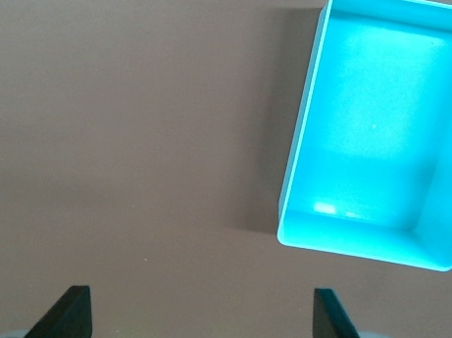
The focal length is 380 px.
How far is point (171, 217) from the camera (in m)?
0.607
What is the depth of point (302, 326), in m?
0.652
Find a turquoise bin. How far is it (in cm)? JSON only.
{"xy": [415, 81], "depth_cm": 53.4}
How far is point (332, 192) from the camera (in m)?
0.582
